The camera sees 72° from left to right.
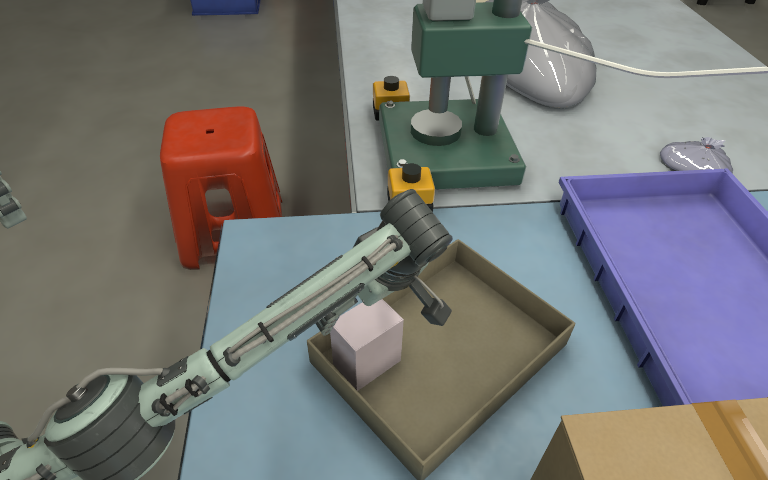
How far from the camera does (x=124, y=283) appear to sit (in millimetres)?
1964

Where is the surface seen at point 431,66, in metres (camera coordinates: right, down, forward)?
(0.096, -0.349, 1.070)

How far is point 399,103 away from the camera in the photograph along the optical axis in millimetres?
1346

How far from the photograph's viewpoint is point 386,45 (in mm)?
1722

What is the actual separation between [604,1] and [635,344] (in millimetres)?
1629

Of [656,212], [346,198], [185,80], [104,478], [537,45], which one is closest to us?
[104,478]

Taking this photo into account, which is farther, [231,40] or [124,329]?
[231,40]

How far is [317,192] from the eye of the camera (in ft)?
7.740

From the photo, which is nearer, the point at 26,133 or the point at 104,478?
the point at 104,478

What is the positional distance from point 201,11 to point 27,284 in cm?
249.3

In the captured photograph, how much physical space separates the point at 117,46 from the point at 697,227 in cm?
346.0

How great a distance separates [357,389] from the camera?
825 millimetres

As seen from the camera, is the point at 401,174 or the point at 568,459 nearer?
the point at 568,459

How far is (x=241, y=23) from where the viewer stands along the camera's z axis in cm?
364.5

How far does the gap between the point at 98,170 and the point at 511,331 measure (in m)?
2.219

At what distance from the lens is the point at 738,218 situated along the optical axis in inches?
43.90

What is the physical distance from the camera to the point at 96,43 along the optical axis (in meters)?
3.387

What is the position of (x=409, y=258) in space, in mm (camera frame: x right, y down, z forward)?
(26, 19, 551)

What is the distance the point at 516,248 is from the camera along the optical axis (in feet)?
3.499

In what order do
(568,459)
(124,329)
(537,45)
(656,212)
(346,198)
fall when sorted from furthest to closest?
(346,198)
(124,329)
(656,212)
(537,45)
(568,459)

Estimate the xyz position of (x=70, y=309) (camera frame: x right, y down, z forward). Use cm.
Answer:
(-110.5, 24.5, 187.4)

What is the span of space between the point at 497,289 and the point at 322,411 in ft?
1.254

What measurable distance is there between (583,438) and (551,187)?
30.03 inches
